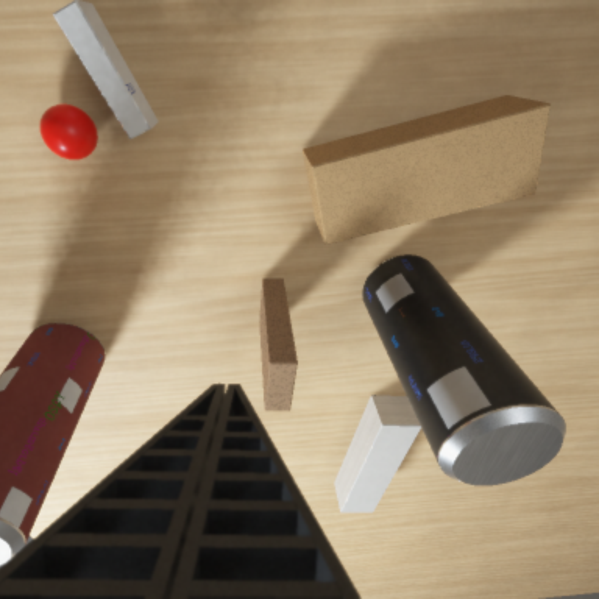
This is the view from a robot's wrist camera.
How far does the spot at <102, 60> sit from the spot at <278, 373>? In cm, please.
16.4
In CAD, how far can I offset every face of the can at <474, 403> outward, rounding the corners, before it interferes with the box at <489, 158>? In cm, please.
3.7
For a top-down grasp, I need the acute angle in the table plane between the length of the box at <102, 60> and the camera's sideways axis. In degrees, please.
69
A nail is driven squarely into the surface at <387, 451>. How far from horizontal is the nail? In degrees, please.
90
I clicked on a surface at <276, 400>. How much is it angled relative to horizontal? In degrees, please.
0
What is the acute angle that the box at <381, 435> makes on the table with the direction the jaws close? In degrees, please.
83
